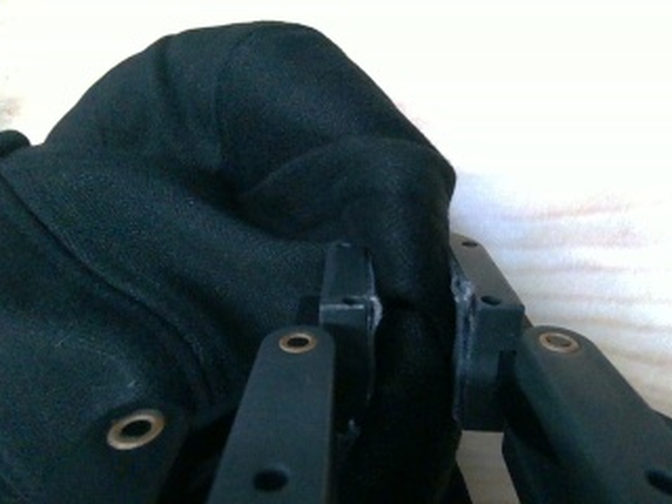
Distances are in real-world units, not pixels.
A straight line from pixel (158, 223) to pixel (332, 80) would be three inches long.
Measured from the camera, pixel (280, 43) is six inches away.
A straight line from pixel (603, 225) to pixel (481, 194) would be two inches long.
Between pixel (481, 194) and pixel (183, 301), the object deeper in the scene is pixel (481, 194).
